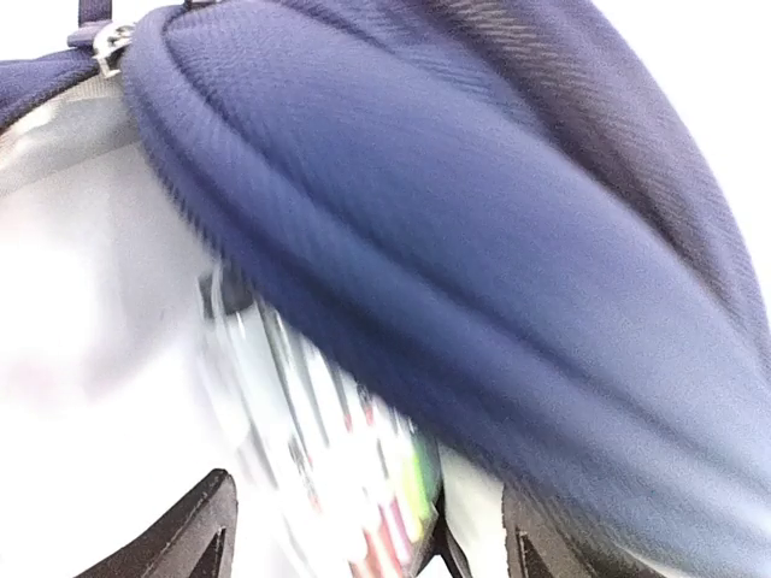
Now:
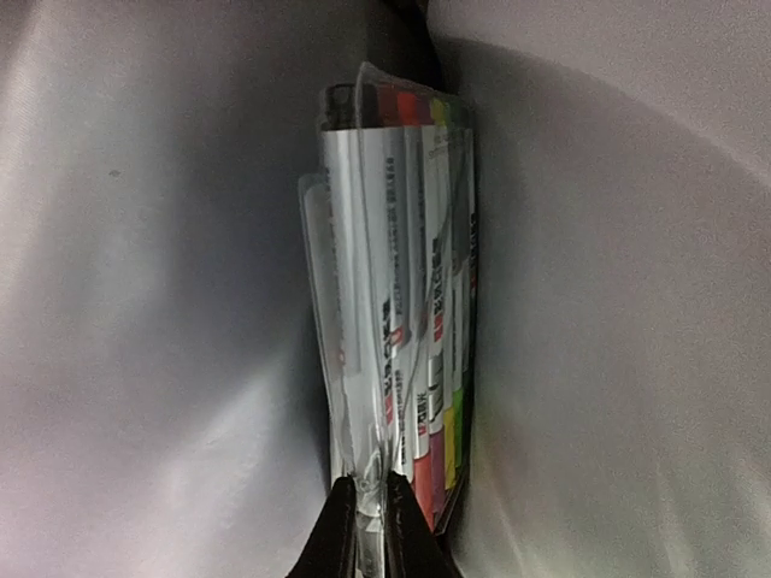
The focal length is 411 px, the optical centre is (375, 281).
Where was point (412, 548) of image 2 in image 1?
on the gripper
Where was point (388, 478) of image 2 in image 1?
on the gripper
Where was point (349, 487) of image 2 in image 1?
on the gripper
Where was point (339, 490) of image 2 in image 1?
on the gripper
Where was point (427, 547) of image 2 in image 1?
on the gripper
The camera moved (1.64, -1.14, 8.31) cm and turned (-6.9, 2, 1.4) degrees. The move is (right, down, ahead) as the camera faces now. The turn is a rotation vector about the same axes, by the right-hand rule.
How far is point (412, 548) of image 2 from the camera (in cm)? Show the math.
Same point in image 1: it moves with the camera, so can't triangulate
Depth by eye ≈ 6.2 cm
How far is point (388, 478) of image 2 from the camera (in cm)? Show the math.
Same point in image 1: it moves with the camera, so can't triangulate
Depth by eye ≈ 8.8 cm
